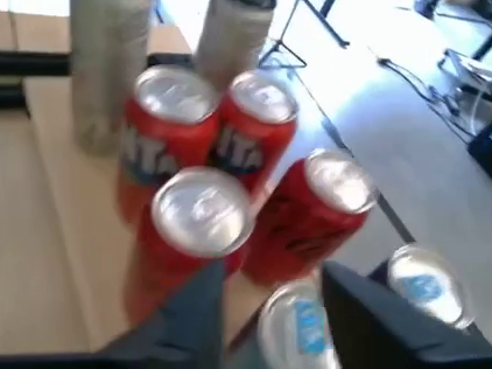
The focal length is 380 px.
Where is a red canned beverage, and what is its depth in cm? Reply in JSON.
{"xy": [314, 213], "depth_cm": 24.3}
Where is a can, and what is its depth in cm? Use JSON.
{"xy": [259, 109], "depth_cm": 27.2}
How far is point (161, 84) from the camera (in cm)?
25.1
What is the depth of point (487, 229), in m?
2.096
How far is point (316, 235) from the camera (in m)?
0.253
